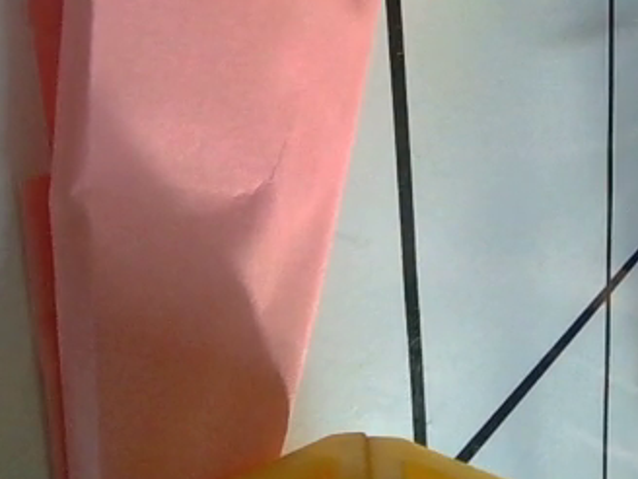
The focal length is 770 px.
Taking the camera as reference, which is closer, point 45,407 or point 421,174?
point 45,407

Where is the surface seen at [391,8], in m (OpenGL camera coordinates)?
(0.010, 0.032, -0.105)

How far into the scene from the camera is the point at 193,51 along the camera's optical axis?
7.3cm

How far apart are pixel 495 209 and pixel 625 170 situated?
0.084m

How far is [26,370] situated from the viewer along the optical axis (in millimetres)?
68

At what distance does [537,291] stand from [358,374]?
0.067m

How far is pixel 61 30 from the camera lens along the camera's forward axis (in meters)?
0.064

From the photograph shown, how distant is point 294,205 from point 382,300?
0.030 m

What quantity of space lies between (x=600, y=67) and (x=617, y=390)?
0.325 ft

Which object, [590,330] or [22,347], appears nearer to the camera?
[22,347]

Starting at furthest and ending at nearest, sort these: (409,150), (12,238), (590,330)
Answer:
(590,330), (409,150), (12,238)

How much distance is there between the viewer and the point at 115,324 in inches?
2.76

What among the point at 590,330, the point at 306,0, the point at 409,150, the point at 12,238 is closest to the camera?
the point at 12,238

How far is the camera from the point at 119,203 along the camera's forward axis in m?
0.069

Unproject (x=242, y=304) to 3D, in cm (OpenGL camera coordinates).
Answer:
(-0.8, -0.7, -8.2)

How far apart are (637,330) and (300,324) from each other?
0.584ft

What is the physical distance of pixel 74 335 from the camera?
6.9cm

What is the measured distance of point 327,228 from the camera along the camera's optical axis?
95 millimetres

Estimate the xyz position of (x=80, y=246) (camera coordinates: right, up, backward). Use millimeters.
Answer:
(-20, -1, -67)

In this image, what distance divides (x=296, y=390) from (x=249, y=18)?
0.142 feet

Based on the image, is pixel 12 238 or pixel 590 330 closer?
pixel 12 238

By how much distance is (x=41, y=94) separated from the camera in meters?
0.065

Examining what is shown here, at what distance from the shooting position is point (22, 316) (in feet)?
0.218
